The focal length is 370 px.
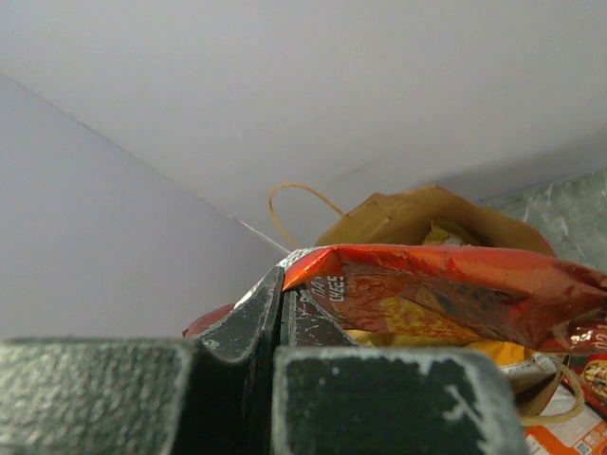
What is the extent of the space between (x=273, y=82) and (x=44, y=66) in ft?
0.83

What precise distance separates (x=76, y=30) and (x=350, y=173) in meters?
0.38

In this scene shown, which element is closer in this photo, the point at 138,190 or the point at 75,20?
the point at 75,20

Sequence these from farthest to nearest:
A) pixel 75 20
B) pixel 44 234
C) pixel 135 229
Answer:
pixel 135 229, pixel 44 234, pixel 75 20

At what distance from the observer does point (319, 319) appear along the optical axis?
9.0 cm

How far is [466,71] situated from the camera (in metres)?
0.41

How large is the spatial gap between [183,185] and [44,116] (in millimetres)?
205

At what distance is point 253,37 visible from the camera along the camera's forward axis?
38.1cm

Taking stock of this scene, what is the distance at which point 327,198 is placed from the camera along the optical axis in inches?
24.74

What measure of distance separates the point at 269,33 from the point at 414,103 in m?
0.19

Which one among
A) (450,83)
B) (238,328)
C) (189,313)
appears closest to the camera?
(238,328)

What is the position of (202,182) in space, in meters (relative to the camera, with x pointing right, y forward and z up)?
(-0.158, 0.586, 0.075)

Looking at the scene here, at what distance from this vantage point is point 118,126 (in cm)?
48.1

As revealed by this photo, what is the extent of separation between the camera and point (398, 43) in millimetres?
385

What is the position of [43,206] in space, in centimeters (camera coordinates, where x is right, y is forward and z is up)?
(-28.7, 40.6, 2.6)

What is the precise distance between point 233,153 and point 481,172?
14.70 inches

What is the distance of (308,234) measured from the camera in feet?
2.42

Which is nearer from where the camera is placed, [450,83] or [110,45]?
[110,45]

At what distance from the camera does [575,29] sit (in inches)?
14.60

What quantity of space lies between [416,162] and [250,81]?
0.27 meters

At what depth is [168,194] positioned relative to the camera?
560 millimetres

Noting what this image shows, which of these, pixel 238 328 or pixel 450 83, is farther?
pixel 450 83

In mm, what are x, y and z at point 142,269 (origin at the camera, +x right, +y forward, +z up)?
(-211, 489, -53)
